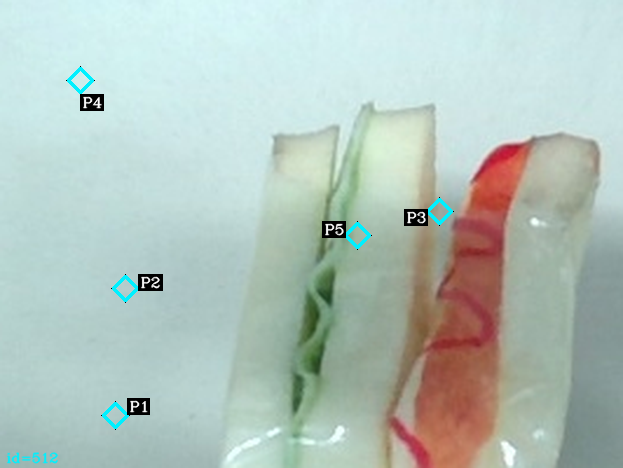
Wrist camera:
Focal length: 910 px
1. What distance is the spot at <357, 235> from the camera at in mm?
137
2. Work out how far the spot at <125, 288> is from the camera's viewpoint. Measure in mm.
261
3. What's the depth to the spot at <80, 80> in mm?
253
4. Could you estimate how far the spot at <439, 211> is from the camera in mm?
240
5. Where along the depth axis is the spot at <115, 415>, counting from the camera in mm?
267
